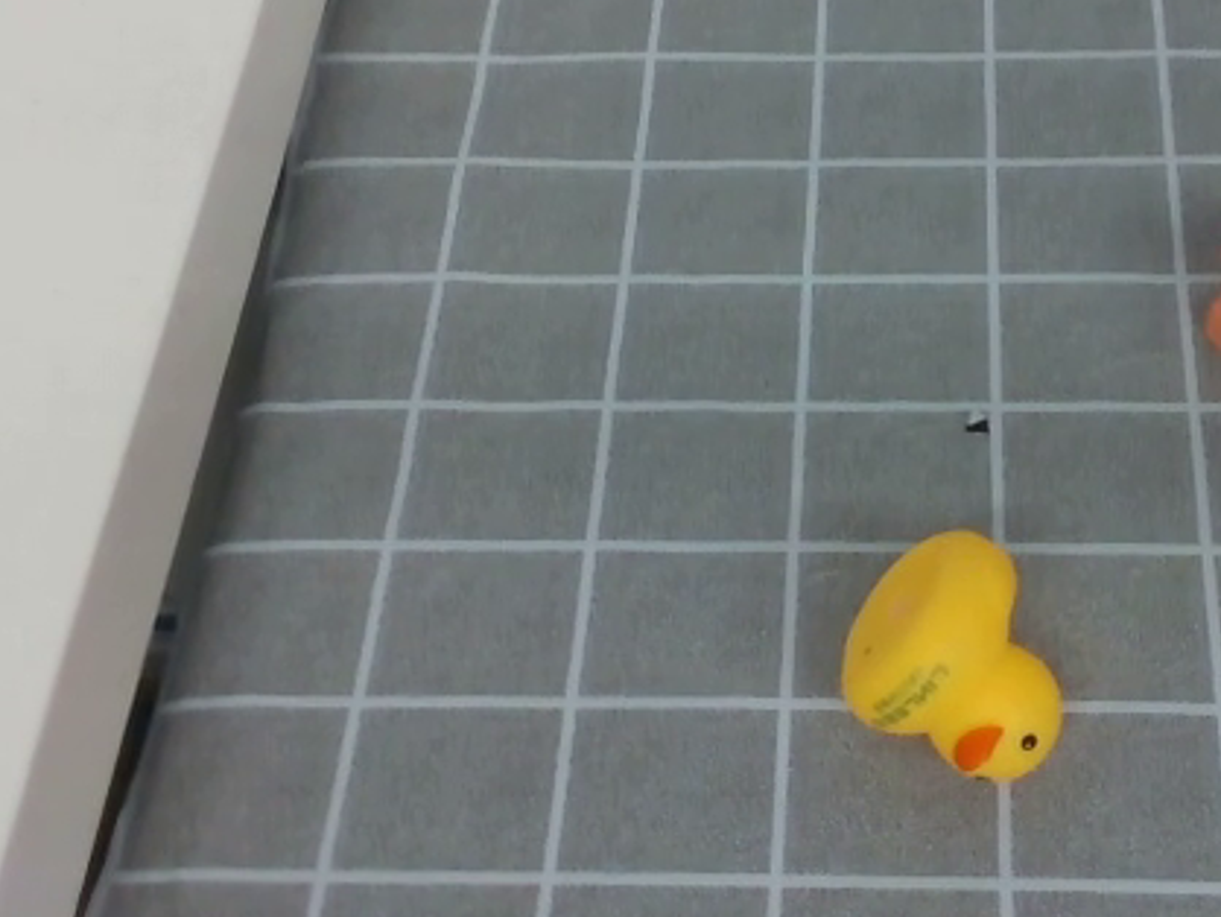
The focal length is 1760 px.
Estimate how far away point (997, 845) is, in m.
0.384
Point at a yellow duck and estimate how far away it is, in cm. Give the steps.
Pixel: (933, 664)
Edge pixels: (866, 602), (1062, 699)
Size in pixels = √((1062 − 866)² + (699 − 602)²) = 219 px
Physical size ≈ 4.8 cm
Distance from the camera = focal length × physical size / size in pixels = 1760 × 4.8 / 219 = 38.6 cm
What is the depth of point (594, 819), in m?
0.393
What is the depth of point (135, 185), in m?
0.461
